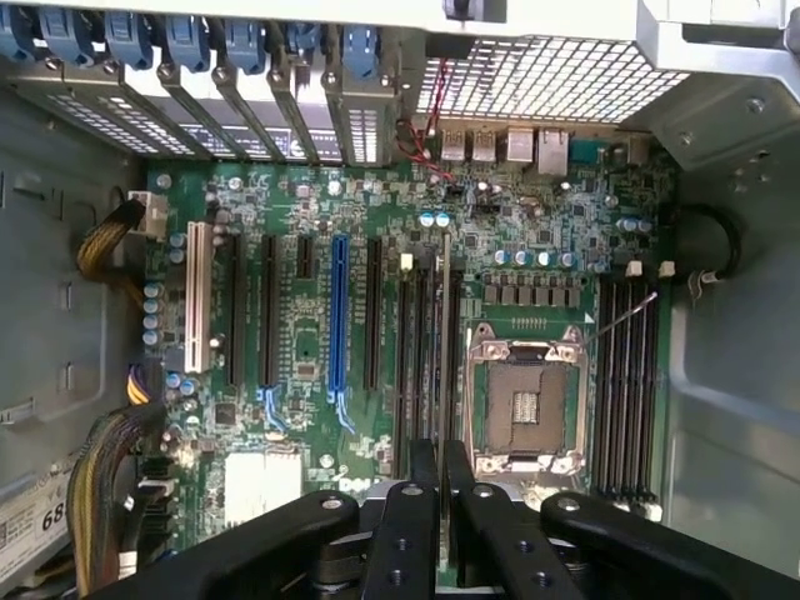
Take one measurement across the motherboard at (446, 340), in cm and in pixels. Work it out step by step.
Real span ~ 31.4 cm
Endpoints: (145, 357), (662, 328)
Apparent span = sqrt((662 - 145)**2 + (357 - 328)**2) = 518 px
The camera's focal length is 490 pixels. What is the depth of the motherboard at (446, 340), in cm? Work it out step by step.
Depth = focal length * real span / apparent span = 490 * 31.4 / 518 = 29.7 cm
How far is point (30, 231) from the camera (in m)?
0.21
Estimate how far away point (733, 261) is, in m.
0.26
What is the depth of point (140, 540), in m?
0.27
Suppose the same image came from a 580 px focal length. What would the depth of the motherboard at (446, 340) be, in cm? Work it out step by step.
Depth = focal length * real span / apparent span = 580 * 31.4 / 518 = 35.2 cm
